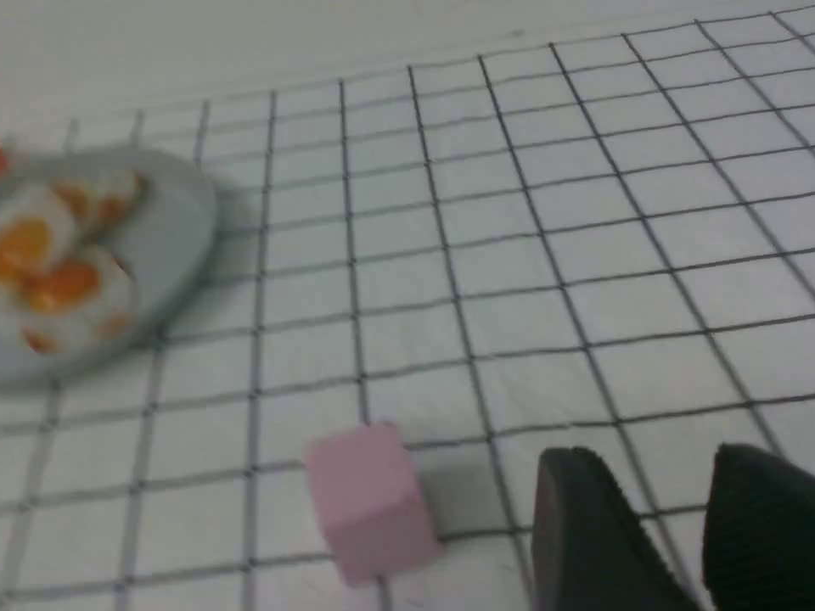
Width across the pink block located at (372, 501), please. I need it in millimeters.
35
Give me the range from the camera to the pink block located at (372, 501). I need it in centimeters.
24.3
